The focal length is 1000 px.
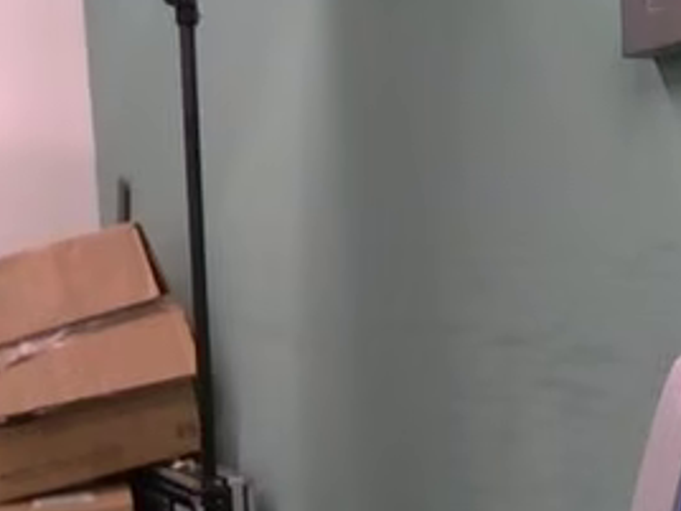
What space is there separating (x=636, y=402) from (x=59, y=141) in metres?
2.05

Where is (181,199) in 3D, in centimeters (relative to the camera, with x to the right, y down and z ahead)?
(-32.2, -11.1, 213.7)

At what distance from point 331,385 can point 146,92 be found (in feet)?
3.37

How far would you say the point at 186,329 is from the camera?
74.99 inches

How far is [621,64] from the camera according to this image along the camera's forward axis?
0.95 m

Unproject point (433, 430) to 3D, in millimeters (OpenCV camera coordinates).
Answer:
(121, 228, 1284)

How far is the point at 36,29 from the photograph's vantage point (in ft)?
8.71

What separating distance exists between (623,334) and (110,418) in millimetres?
1167

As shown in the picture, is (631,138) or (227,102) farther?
(227,102)

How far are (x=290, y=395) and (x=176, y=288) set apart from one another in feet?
1.99

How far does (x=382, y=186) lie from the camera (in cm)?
137.8

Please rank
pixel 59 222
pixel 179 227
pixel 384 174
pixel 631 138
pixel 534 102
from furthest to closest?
pixel 59 222, pixel 179 227, pixel 384 174, pixel 534 102, pixel 631 138

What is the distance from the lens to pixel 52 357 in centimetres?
182.2

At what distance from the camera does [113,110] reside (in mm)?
2543

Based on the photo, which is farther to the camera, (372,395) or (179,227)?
(179,227)

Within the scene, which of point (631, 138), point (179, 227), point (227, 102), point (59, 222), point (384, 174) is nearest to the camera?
point (631, 138)

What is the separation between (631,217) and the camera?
0.95m

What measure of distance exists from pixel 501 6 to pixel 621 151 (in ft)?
0.83

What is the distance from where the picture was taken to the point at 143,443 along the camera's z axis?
6.242ft

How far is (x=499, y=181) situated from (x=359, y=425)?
0.50 meters

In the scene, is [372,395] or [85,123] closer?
[372,395]

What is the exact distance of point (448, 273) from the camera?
1237 millimetres

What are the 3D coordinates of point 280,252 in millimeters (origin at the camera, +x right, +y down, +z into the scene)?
(-95, -1, 1689)
